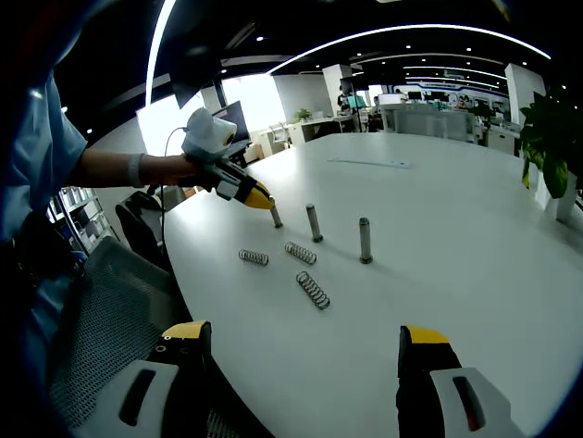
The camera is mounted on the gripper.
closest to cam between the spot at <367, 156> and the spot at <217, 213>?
the spot at <217, 213>
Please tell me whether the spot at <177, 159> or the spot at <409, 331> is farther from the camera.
the spot at <177, 159>
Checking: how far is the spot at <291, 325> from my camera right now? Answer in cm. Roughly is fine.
17cm
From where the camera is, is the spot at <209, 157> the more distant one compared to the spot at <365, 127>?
no
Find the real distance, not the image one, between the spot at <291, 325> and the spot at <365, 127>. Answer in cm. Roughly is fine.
413cm
